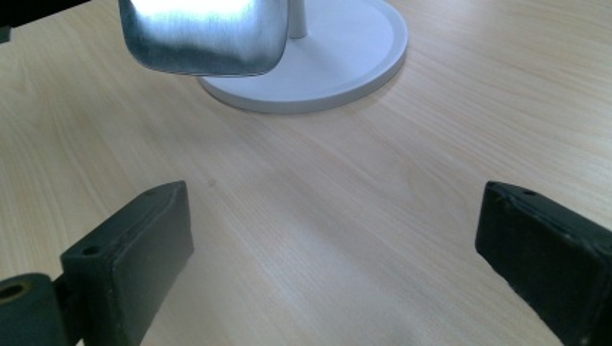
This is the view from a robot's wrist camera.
**Question:** what is distance between the point at (x=438, y=189) and the blade seen at (x=205, y=33)
(Unit: cm) Round it.
**Answer:** 16 cm

**Question:** Is it the case that the point at (x=438, y=189) is closer to the camera than the point at (x=586, y=291)?
**Answer:** No

**Question:** Is the blade seen at (x=205, y=33) nearer the camera than the point at (x=399, y=332) is?
**Answer:** No

**Question:** distance camera the point at (x=410, y=127)
(Unit: cm) Round it.
**Answer:** 23 cm

**Question:** The point at (x=211, y=265) is how far from the camera in cm? Round it.
**Answer:** 18 cm

